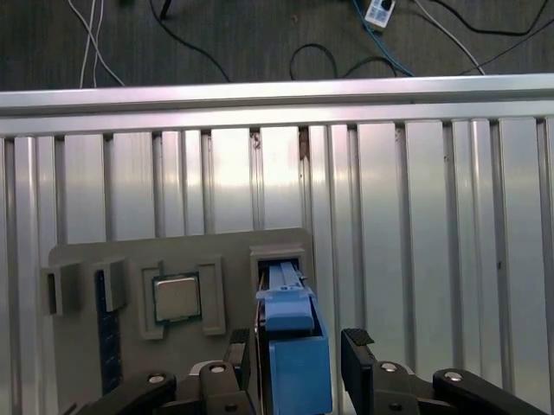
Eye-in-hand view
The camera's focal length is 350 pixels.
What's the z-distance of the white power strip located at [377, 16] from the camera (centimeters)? The camera is 112.6 cm from the white power strip located at [377, 16].
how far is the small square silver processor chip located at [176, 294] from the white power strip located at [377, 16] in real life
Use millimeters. Estimated: 1193 mm.
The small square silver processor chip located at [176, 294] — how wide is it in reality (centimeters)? 3.2 cm
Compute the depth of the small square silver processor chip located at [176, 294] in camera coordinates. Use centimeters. Maybe 25.9 cm.
